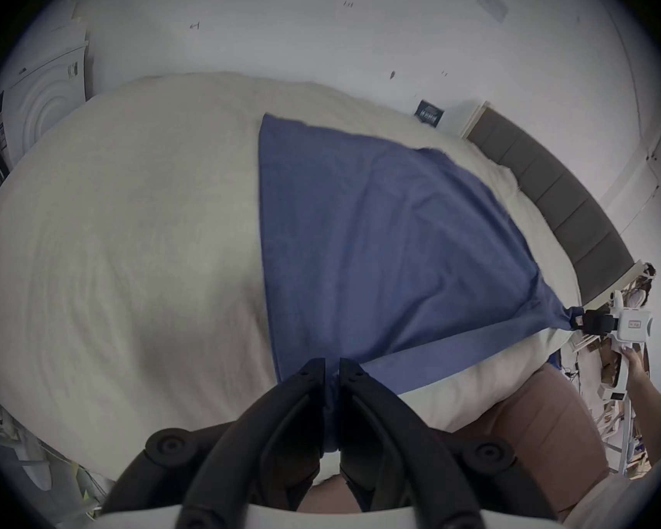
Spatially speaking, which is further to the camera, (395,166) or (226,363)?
(395,166)

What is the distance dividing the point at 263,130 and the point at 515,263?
52.7 cm

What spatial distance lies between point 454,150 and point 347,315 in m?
0.86

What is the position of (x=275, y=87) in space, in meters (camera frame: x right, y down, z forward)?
(-0.180, -0.577, 0.547)

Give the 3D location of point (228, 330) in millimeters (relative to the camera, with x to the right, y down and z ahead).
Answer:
(-74, 48, 143)

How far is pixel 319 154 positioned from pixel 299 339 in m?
0.26

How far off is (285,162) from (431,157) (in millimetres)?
388

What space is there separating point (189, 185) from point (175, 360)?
185mm

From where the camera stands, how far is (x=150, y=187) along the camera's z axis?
18.6cm

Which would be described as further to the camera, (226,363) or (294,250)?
(294,250)

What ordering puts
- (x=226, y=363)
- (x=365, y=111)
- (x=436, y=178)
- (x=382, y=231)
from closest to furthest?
(x=226, y=363)
(x=382, y=231)
(x=436, y=178)
(x=365, y=111)

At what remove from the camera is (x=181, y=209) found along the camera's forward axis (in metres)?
0.18

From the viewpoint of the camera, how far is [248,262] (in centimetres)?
17.8

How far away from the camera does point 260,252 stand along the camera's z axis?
18.7cm

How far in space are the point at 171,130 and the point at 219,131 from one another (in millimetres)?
91

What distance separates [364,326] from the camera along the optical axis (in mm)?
177

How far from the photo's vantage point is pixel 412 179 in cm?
34.8

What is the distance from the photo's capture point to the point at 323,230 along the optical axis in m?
0.22

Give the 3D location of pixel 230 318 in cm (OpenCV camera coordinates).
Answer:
(-7.5, 3.9, 14.8)

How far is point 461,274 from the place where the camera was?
0.26 m

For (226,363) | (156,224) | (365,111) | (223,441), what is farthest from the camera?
(365,111)

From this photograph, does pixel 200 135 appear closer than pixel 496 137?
Yes

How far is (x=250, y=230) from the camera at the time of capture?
0.20 metres
